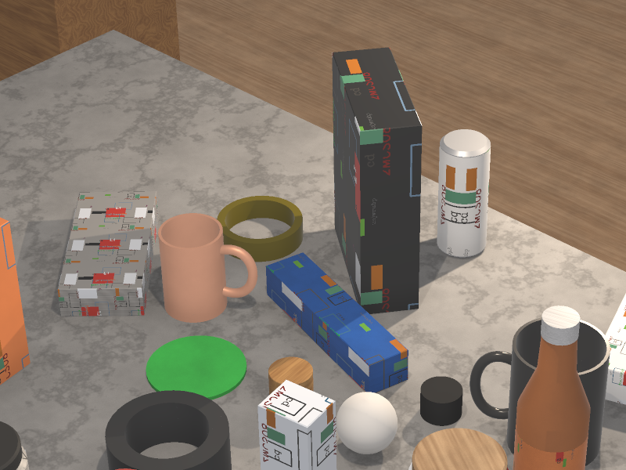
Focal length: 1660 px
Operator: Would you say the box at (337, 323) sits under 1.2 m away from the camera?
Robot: No
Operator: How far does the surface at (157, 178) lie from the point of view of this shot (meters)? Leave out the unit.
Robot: 1.93
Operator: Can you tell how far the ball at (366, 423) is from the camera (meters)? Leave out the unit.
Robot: 1.50
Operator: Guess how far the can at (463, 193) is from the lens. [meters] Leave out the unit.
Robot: 1.74
